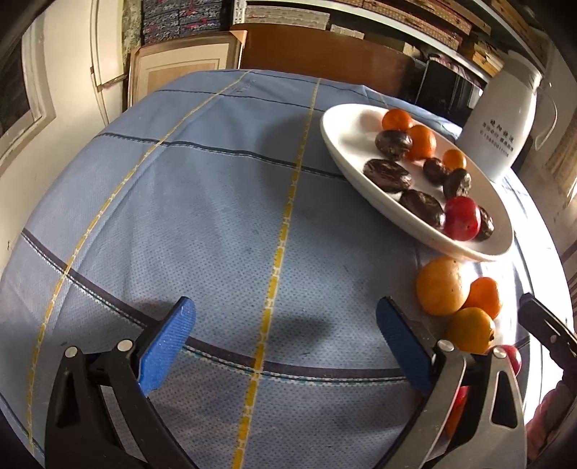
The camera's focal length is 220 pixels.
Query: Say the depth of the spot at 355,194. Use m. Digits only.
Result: 0.187
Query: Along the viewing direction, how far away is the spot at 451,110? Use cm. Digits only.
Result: 76.4
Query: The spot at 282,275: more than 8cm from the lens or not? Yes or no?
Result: yes
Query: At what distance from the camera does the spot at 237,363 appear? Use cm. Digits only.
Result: 10.1
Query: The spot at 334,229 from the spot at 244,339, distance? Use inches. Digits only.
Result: 3.9
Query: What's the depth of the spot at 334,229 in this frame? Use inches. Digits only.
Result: 6.3
